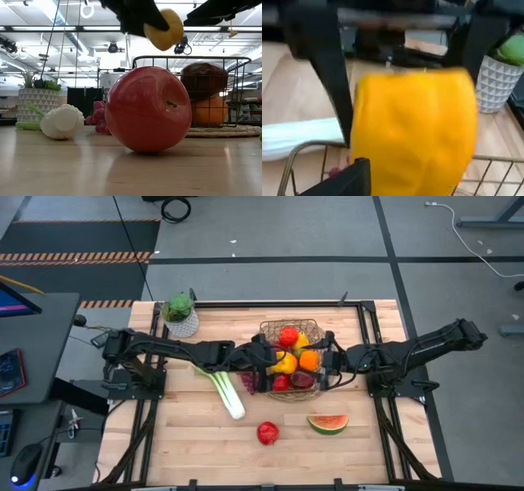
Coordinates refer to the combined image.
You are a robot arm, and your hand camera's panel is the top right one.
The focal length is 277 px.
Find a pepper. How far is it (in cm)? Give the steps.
Pixel: (412, 133)
Edges: (350, 143), (476, 135)
Size in the image = sqrt((476 - 350)^2 + (143 - 135)^2) = 126 px
True size ≈ 6.3 cm
Distance from the camera = focal length * true size / size in the image = 277 * 6.3 / 126 = 13.8 cm
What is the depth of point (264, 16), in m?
0.164
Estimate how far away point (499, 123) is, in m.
0.616
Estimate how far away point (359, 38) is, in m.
0.629
